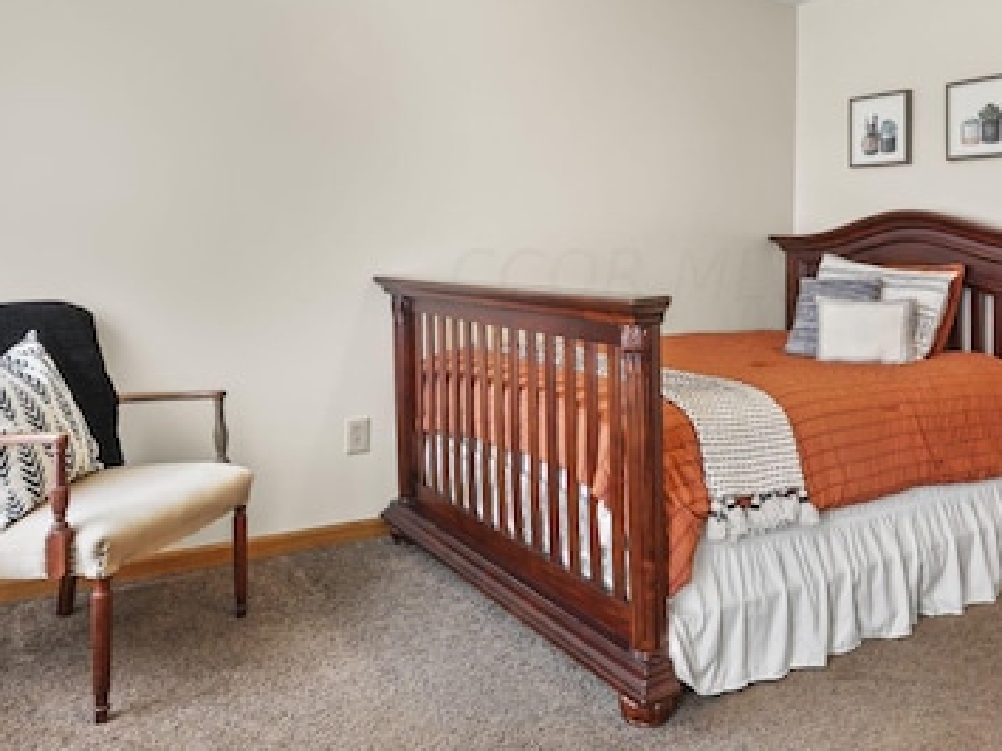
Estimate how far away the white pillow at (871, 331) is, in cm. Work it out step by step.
Edge pixels: (817, 329), (914, 333)
Real size ≈ 34.1 cm
Apparent size = √((914 - 817)² + (333 - 329)²) = 97 px
Focal length ≈ 880 px
Depth = focal length · real size / apparent size = 880 · 34.1 / 97 = 309.4 cm
